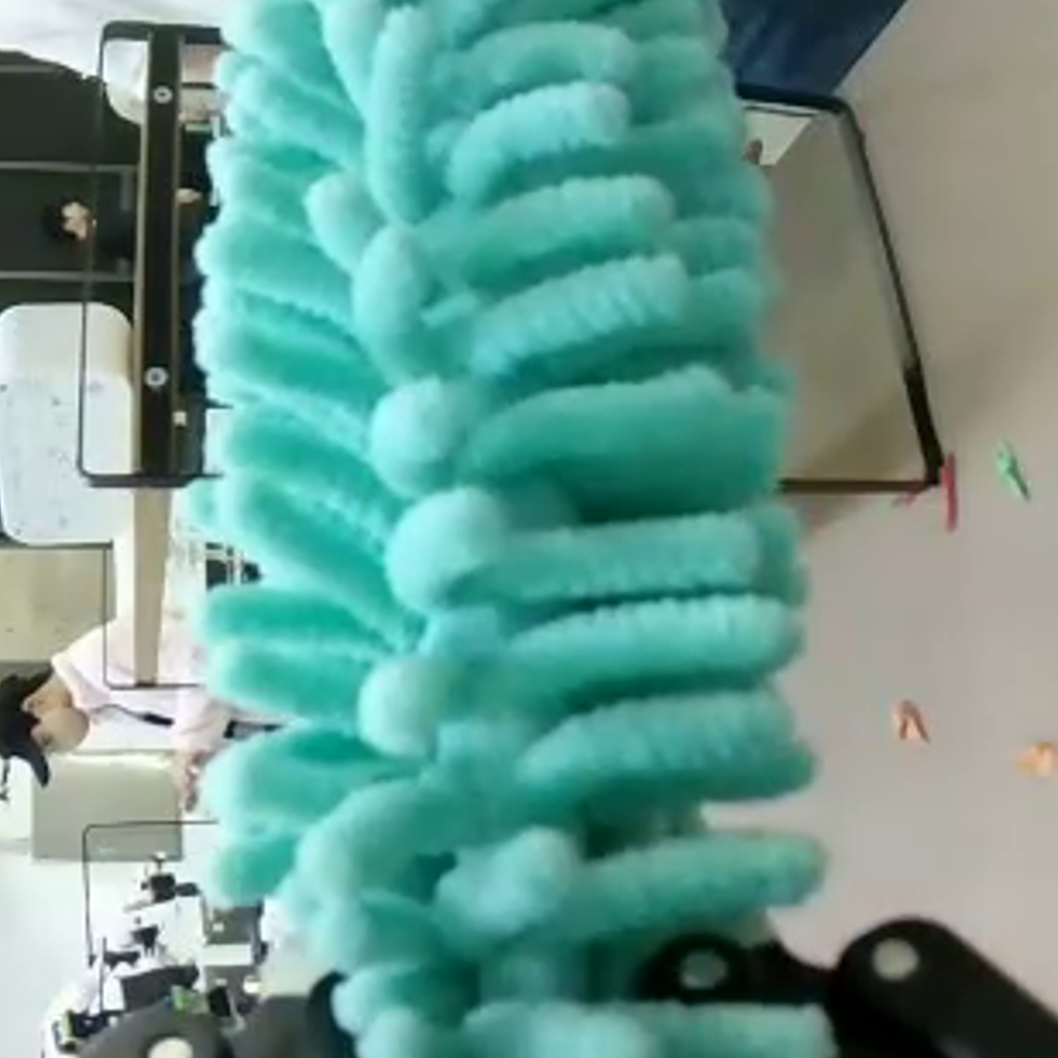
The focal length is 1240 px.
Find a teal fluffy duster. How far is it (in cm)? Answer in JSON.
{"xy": [486, 242], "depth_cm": 12.1}
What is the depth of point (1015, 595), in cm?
46.8
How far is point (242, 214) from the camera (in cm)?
13.5
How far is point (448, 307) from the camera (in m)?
0.123
